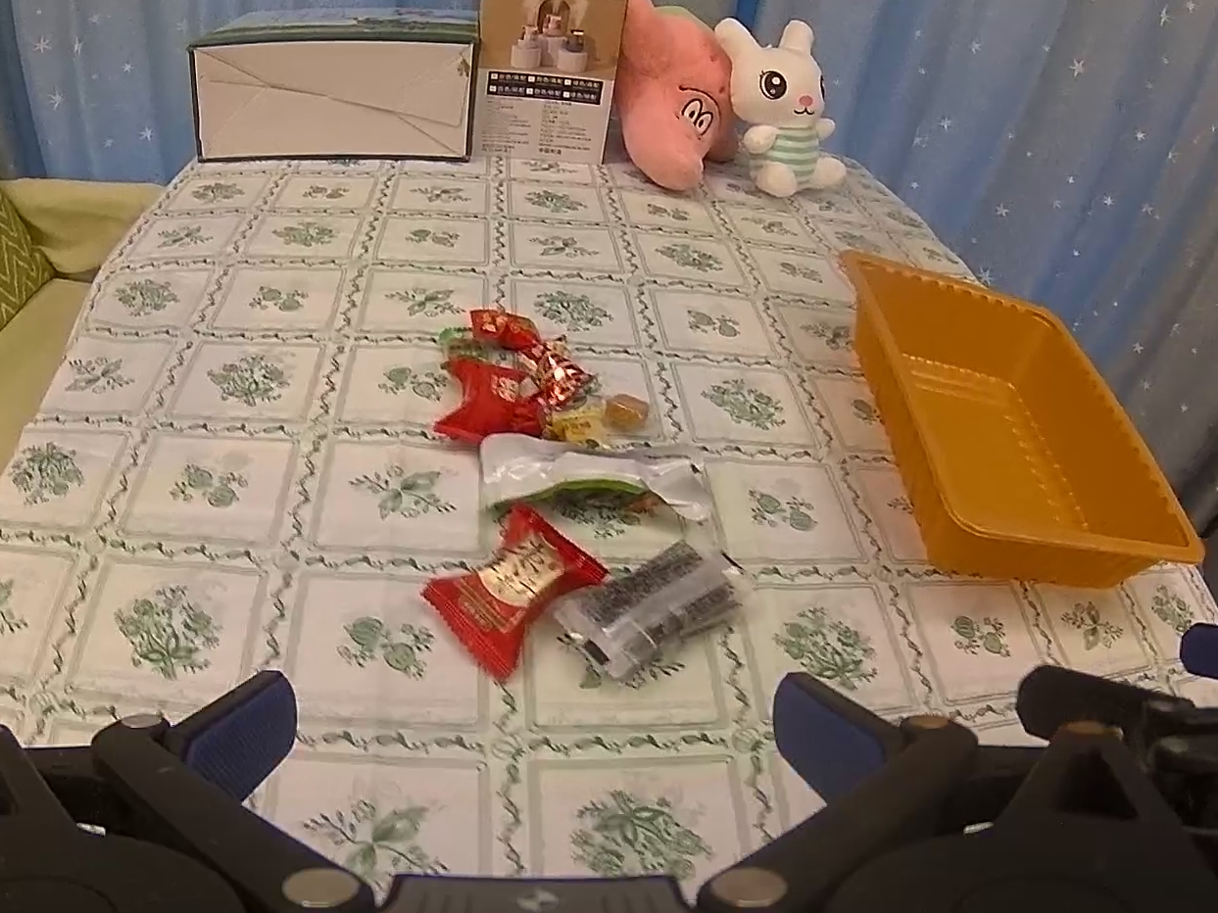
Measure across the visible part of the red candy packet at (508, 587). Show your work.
Actual span ≈ 6.5 cm
Edges: (458, 638), (561, 534)
Span in pixels = √((561 − 458)² + (638 − 534)²) = 146 px
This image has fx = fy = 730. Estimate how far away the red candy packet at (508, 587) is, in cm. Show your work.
Depth = focal length × actual span / span in pixels = 730 × 6.5 / 146 = 32.5 cm
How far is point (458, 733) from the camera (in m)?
0.286
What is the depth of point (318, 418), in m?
0.400
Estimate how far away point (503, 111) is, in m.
0.644
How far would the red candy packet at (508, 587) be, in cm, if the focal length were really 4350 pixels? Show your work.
Depth = focal length × actual span / span in pixels = 4350 × 6.5 / 146 = 193.7 cm
